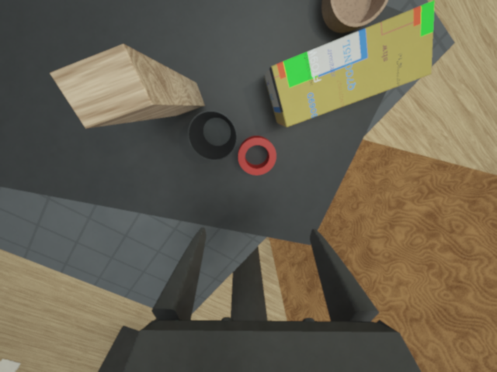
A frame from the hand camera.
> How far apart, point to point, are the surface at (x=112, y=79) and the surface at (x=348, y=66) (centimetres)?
About 18.8 cm.
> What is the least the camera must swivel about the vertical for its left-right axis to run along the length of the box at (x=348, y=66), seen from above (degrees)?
About 20 degrees.
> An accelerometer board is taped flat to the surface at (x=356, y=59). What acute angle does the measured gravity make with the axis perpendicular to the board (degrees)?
About 0 degrees.
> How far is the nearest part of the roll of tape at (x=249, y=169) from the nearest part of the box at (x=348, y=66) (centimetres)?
About 2.4 cm.
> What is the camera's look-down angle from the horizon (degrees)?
About 66 degrees.
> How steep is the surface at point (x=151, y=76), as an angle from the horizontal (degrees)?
About 90 degrees.
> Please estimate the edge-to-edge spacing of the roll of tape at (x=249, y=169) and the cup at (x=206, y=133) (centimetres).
About 1.2 cm.
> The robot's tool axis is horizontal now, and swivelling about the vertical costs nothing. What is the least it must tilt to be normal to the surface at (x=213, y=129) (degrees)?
About 90 degrees.
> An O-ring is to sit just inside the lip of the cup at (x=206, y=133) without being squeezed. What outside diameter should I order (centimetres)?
About 5.2 cm.
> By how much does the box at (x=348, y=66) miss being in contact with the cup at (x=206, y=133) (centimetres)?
About 5.0 cm.
